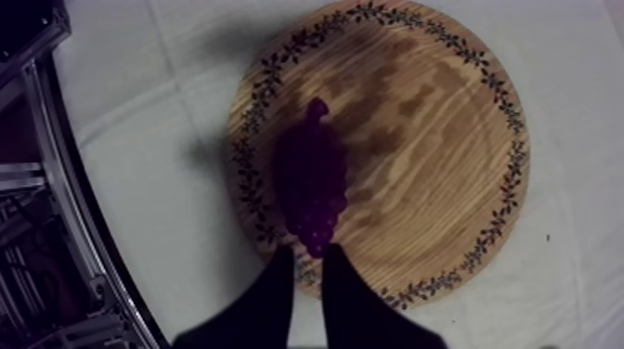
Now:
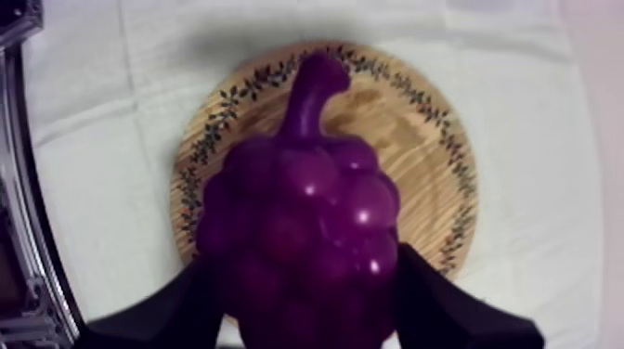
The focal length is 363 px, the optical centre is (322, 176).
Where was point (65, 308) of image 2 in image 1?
[130, 304]
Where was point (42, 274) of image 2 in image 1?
[103, 272]
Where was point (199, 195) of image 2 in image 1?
[255, 164]
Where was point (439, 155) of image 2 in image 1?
[484, 94]
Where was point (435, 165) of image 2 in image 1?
[481, 105]
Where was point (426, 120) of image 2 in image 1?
[465, 61]
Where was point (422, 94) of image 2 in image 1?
[457, 37]
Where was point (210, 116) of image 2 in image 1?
[255, 85]
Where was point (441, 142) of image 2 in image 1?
[483, 81]
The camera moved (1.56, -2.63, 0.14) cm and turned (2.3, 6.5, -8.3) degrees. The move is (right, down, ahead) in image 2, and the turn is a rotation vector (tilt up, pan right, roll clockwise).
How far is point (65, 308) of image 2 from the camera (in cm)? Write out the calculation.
In image 1: (130, 304)
Lens distortion: too large to triangulate
Depth ≈ 29.5 cm
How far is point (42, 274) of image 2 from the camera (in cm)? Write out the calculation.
In image 1: (103, 272)
Lens distortion: too large to triangulate
Depth ≈ 28.6 cm
